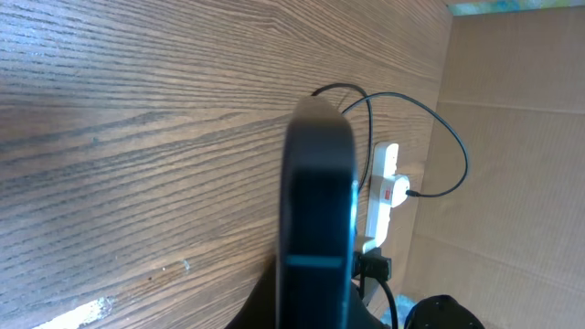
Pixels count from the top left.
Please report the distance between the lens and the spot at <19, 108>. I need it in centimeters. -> The spot at <19, 108> sits about 15.8cm away.
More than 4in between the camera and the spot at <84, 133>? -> yes
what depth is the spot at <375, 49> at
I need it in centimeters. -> The depth is 45.4cm.
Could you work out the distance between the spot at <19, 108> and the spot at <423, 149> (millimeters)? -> The distance is about 787mm.
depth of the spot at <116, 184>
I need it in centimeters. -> Estimated at 20.4cm.
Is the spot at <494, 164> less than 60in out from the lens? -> yes
